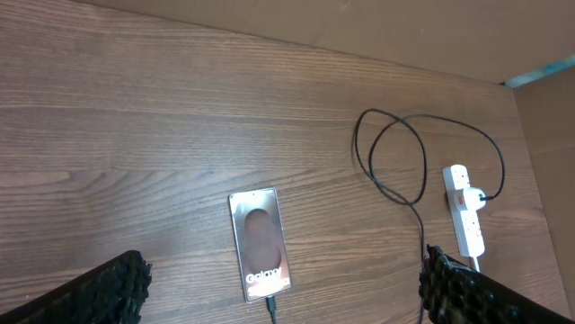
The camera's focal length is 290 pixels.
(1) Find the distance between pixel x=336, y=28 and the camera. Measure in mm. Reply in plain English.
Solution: The camera is separated from pixel x=336, y=28 by 554 millimetres.
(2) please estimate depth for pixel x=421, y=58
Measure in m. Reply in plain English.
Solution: The camera sees pixel x=421, y=58 at a depth of 0.694 metres.
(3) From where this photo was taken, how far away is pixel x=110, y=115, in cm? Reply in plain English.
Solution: The depth of pixel x=110, y=115 is 41.0 centimetres.
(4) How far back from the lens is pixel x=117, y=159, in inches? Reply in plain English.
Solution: From the viewpoint of this photo, pixel x=117, y=159 is 15.8 inches away.
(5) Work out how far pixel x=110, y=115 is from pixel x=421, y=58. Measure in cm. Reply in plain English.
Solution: The straight-line distance between pixel x=110, y=115 and pixel x=421, y=58 is 66.3 centimetres.
